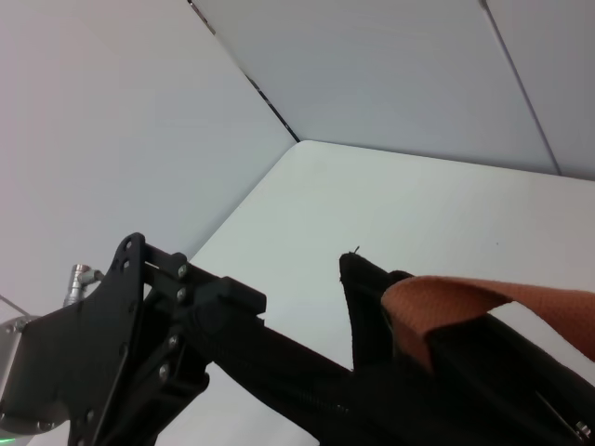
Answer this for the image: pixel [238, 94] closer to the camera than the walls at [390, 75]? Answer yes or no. no
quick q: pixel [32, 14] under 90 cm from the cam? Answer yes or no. yes
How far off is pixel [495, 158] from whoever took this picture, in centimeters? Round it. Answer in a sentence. Pixel [495, 158] is at a depth of 52 cm.
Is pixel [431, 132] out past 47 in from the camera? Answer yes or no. no
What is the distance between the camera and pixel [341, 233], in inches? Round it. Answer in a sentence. The depth of pixel [341, 233] is 23 in.
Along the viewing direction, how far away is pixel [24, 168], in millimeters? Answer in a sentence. Pixel [24, 168] lies at roughly 620 mm from the camera.
